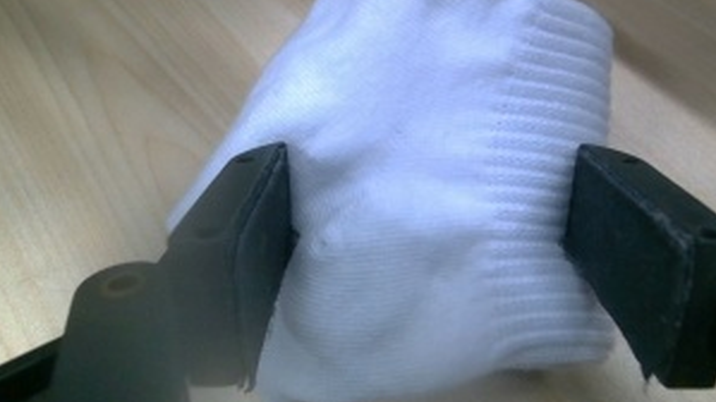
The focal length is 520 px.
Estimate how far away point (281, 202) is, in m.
0.081
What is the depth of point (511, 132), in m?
0.085
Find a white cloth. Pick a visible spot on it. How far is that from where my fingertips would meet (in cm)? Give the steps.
Where the fingertips would meet: at (425, 180), depth ≈ 11.2 cm
White cloth: at (429, 96), depth ≈ 8.5 cm
Ahead = object depth - fingertip depth = 8.5 - 11.2 = -2.7 cm
Right of the fingertips ≈ -0.1 cm
Down from the fingertips ≈ -1.5 cm
Total distance = √(ahead² + right² + down²) = √((-2.7)² + (-0.1)² + (-1.5)²) = 3.1 cm
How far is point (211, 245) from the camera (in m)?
0.062
